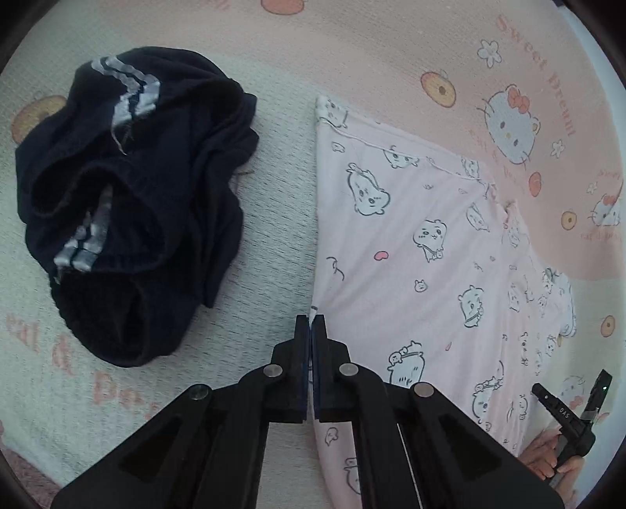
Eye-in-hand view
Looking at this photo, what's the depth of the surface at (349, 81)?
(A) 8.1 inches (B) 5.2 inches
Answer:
(A) 8.1 inches
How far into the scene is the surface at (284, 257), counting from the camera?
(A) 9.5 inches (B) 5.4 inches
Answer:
(B) 5.4 inches
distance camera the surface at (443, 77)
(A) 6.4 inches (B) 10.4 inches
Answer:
(B) 10.4 inches
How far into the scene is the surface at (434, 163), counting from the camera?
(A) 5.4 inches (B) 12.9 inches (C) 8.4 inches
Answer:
(C) 8.4 inches
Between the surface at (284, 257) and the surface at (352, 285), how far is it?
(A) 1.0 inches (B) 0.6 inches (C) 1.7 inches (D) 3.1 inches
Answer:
(C) 1.7 inches
